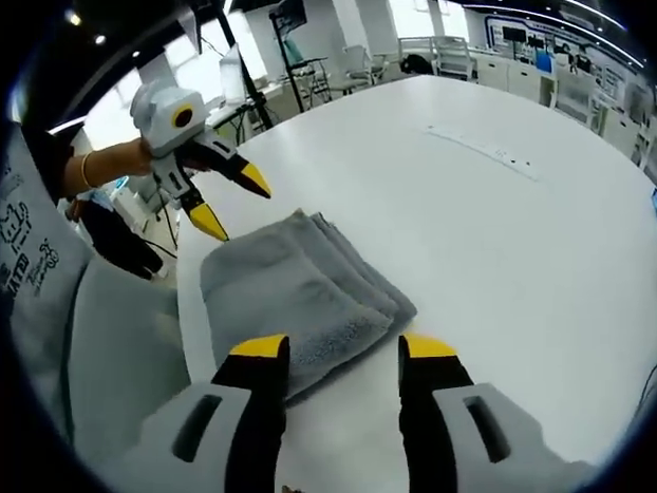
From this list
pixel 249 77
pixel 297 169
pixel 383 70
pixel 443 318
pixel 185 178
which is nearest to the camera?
pixel 443 318

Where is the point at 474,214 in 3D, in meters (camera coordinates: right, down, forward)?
(0.185, -0.039, 0.240)

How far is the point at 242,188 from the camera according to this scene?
1.489 ft

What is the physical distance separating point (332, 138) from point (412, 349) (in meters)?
0.496

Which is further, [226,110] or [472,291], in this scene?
[226,110]

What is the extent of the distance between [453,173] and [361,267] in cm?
22.1

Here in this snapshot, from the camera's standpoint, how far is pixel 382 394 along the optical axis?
15.7cm

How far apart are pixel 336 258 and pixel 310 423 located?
0.534ft

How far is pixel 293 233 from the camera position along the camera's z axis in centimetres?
25.4

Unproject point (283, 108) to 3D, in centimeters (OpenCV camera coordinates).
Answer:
(-46.9, -139.6, 193.7)

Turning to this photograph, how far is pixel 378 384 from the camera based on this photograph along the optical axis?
16.4cm

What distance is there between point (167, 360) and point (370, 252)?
310 millimetres

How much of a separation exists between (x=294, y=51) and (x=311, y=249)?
1.923 meters

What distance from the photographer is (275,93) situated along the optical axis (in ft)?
5.858

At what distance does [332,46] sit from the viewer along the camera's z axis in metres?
3.287

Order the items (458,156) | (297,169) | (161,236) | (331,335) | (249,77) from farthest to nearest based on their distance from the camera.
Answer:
(161,236) → (249,77) → (297,169) → (458,156) → (331,335)

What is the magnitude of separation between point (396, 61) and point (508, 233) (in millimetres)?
3376

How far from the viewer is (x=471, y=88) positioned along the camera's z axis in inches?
22.86

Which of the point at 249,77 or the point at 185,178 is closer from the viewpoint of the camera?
the point at 185,178

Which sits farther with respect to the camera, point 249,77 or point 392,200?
point 249,77

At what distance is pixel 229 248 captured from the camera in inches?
9.55

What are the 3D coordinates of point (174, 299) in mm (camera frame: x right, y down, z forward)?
(-259, 91, 306)

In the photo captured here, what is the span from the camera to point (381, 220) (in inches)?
11.04
